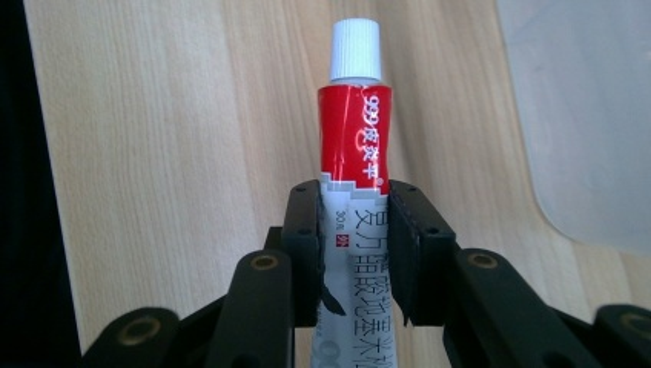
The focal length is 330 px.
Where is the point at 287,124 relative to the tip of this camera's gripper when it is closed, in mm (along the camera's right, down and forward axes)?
(-25, -32, 31)

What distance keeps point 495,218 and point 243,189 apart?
0.11 meters

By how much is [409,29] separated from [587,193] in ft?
0.34

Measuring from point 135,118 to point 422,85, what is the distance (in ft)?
0.41

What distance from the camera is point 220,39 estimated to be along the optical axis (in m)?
0.14

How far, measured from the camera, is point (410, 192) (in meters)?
0.09

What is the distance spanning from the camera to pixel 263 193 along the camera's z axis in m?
0.14

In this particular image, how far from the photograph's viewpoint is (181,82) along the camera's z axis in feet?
0.47

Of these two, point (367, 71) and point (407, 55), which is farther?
point (407, 55)

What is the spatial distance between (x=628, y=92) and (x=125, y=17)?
22.1 cm

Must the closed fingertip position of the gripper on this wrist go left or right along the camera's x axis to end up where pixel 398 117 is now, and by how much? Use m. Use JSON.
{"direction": "right", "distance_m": 0.023}

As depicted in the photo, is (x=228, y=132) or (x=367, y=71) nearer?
(x=367, y=71)

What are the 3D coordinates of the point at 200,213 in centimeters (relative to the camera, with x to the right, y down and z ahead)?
(-5.3, 1.3, 14.2)

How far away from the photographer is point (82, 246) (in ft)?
0.46

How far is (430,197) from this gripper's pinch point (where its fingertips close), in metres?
0.05

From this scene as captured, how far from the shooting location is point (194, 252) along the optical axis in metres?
0.14

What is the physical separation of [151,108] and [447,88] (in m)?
0.13

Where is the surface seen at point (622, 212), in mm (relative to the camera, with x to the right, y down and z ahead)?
(128, 12, 143)

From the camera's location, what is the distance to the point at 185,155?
0.14 metres

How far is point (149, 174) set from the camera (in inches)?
5.59

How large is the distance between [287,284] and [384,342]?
0.04 metres

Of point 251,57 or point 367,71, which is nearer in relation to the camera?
point 367,71

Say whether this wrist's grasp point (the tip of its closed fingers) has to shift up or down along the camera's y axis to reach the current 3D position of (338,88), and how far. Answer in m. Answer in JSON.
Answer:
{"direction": "up", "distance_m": 0.033}

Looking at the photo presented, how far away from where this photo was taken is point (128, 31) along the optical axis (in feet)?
0.47

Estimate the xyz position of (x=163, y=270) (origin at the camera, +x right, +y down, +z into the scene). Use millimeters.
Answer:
(-68, 37, 141)
